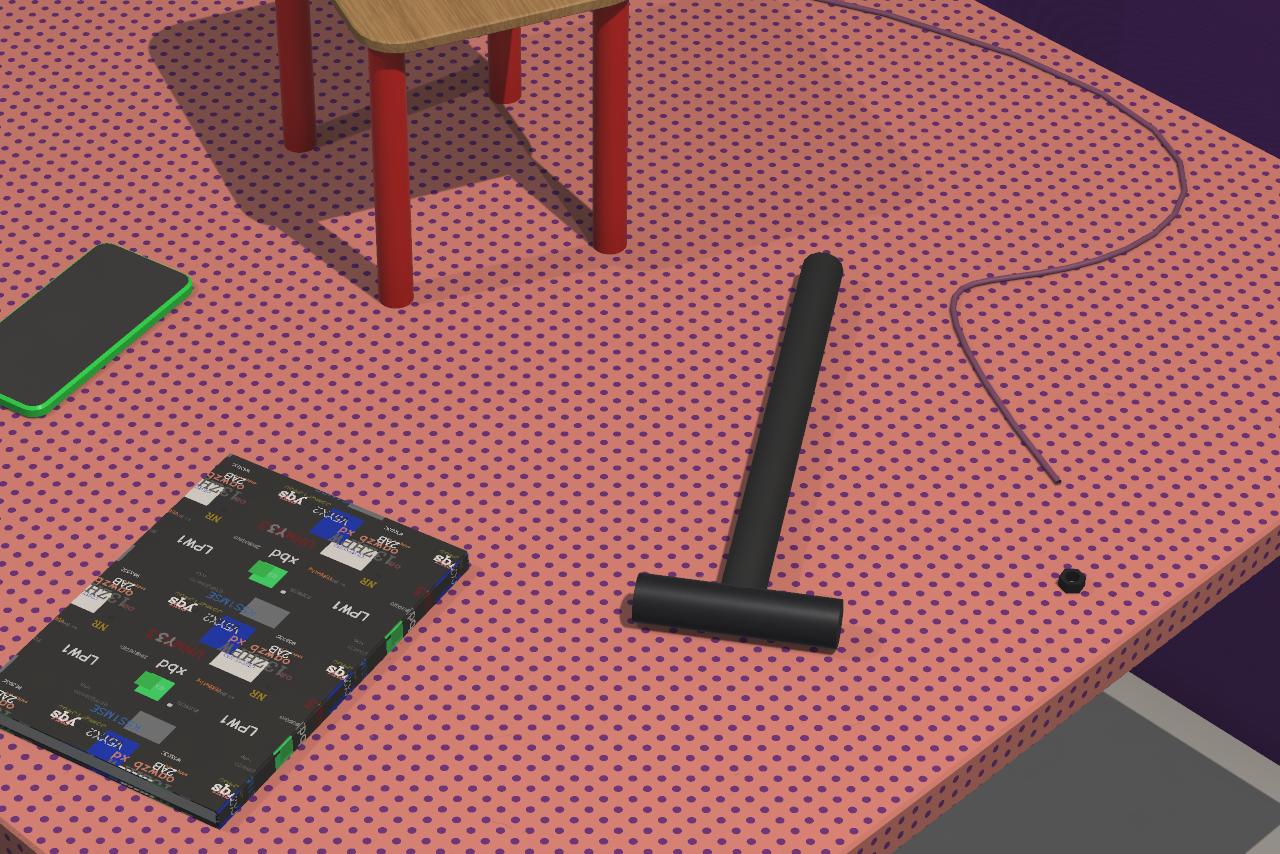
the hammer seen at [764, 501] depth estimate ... 2.1 m
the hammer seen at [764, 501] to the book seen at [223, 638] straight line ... 0.3 m
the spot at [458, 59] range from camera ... 2.5 m
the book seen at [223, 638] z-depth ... 2.0 m
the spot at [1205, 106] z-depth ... 2.8 m
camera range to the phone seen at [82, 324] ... 2.3 m
